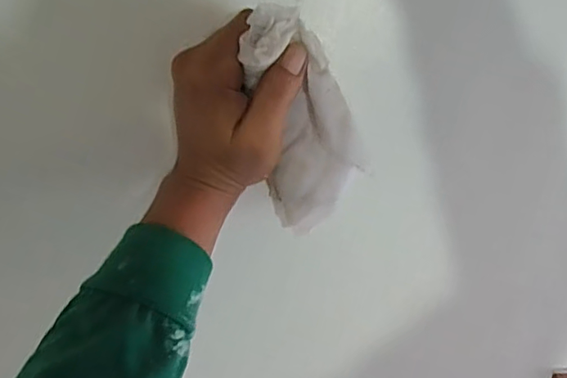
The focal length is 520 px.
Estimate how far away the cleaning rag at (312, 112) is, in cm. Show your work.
Endpoints: (261, 4), (313, 228)
Actual size: about 15.1 cm
Size in pixels = sqrt((313 - 261)^2 + (228 - 4)^2) = 230 px
Depth = focal length * actual size / size in pixels = 520 * 15.1 / 230 = 34.1 cm
